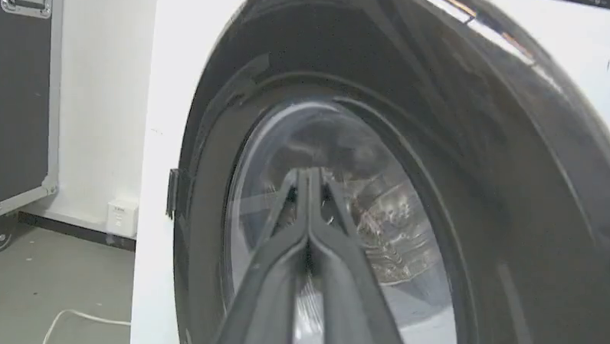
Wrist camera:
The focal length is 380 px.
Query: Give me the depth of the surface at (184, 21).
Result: It's 44.1 cm away.
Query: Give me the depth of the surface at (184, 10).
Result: It's 43.8 cm away.
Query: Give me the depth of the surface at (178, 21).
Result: It's 44.2 cm away.
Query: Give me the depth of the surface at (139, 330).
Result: It's 55.9 cm away.
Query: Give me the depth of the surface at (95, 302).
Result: It's 94.7 cm away.
